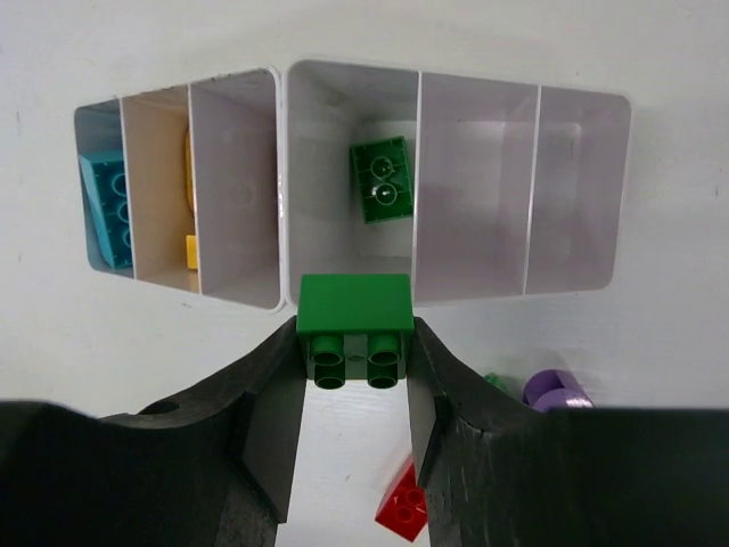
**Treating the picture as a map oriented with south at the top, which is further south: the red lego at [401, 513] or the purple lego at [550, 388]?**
The purple lego.

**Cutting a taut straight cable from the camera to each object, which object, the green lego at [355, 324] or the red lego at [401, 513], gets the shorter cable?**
The green lego.

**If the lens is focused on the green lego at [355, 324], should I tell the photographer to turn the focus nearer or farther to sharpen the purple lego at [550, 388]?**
Farther.

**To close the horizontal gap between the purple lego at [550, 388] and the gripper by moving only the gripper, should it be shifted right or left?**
Right.

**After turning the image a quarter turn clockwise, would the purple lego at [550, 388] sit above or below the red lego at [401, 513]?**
Below.

